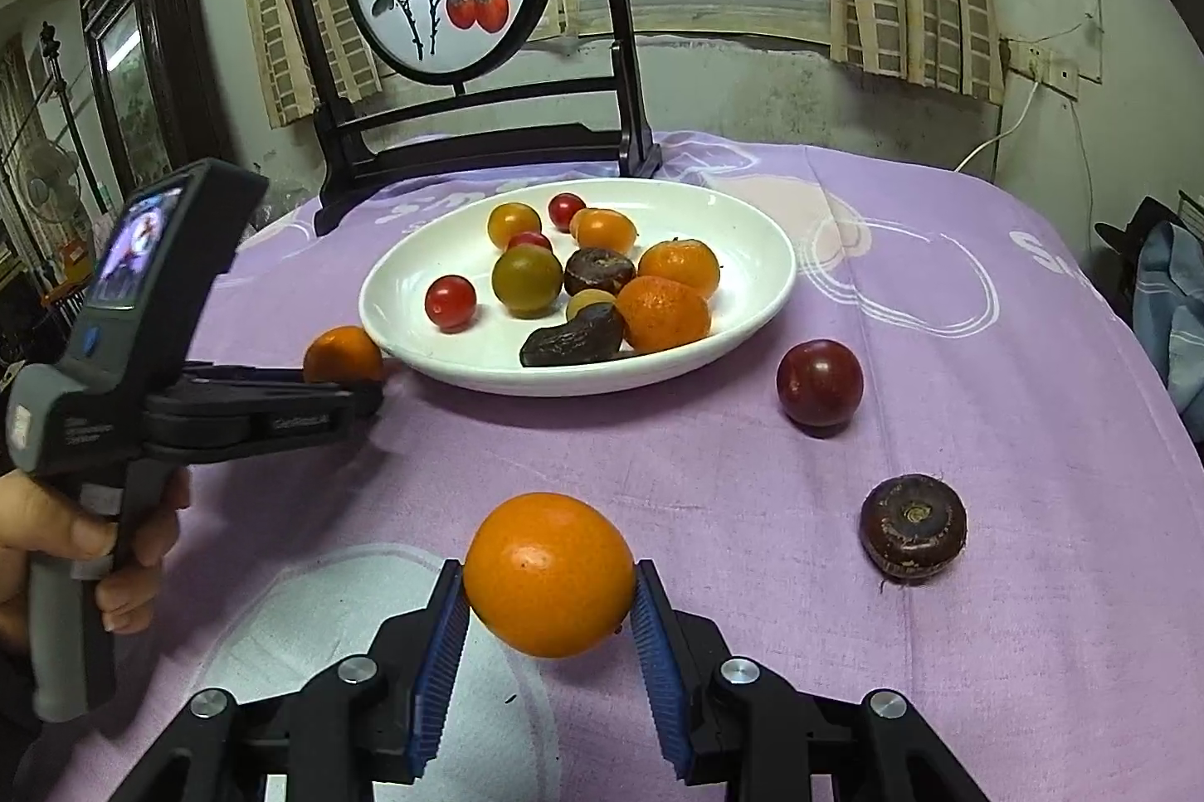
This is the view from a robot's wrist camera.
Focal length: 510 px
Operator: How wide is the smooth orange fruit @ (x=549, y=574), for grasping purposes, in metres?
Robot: 0.037m
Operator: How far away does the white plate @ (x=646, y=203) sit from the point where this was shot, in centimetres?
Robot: 34.9cm
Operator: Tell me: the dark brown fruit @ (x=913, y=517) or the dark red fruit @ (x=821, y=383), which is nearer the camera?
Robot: the dark brown fruit
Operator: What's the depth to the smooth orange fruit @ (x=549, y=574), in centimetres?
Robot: 10.1cm
